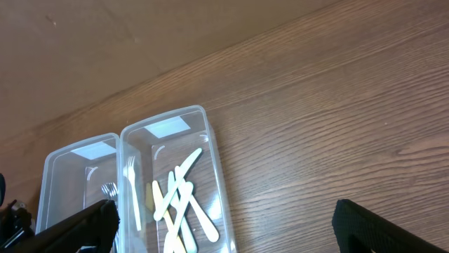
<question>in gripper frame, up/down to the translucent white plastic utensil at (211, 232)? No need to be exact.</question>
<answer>down by 29 cm</answer>
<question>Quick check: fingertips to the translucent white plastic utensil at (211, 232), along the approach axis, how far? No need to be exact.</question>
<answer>about 24 cm</answer>
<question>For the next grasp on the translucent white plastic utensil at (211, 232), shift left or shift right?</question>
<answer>left</answer>
